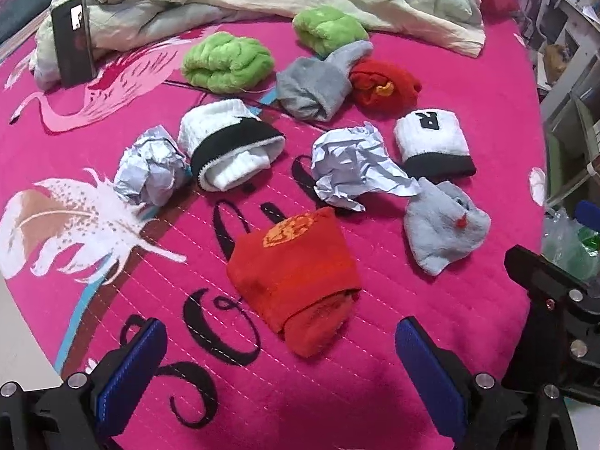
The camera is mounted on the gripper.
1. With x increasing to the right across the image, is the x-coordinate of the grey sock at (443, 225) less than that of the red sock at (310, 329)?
no
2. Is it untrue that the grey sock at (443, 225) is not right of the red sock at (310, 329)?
yes
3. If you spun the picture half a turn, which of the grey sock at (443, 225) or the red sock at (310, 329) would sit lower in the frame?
the grey sock
